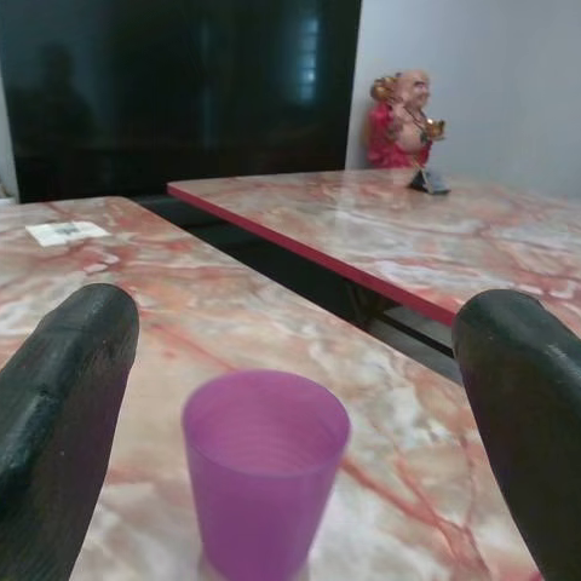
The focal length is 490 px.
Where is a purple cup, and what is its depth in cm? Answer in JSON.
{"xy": [266, 432], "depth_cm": 23.9}
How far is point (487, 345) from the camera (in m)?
0.090
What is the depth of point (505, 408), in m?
0.083
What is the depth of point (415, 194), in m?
1.031
